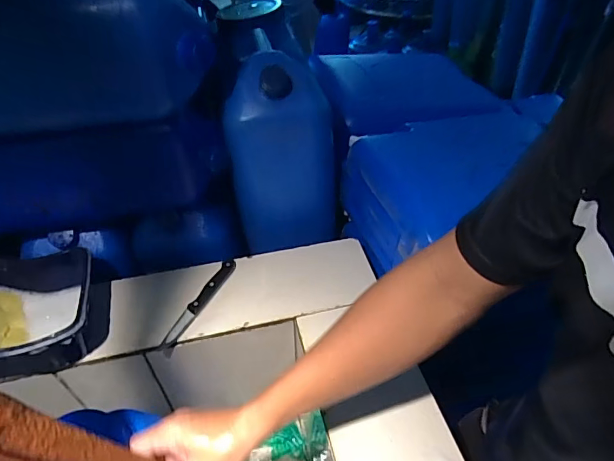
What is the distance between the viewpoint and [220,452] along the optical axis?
0.385 meters

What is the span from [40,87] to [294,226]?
48.2 centimetres

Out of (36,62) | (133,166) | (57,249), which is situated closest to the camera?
(36,62)

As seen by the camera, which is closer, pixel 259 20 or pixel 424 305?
pixel 424 305

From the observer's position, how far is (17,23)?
441mm

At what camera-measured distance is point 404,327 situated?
391mm

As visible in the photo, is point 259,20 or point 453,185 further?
point 259,20

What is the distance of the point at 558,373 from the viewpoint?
29.9 centimetres

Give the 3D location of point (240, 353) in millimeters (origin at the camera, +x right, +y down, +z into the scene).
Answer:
(-114, 208, 714)

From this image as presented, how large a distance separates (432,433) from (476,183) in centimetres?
35.6

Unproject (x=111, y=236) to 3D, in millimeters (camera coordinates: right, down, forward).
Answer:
(-319, 9, 683)

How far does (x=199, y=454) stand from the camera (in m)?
0.384

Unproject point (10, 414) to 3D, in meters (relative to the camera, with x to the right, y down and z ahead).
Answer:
(-0.175, 0.109, 0.246)

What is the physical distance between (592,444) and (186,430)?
0.327m

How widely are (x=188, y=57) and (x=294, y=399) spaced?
40.7cm

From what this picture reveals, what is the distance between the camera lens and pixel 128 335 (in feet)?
1.937

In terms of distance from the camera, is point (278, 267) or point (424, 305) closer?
point (424, 305)

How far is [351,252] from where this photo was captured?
710 millimetres

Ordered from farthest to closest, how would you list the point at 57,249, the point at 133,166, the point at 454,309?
1. the point at 57,249
2. the point at 133,166
3. the point at 454,309

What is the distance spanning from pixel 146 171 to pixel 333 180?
35.0cm

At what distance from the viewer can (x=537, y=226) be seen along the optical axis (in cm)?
30.2

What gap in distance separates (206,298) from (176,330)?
0.210 feet

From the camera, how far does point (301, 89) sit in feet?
2.014
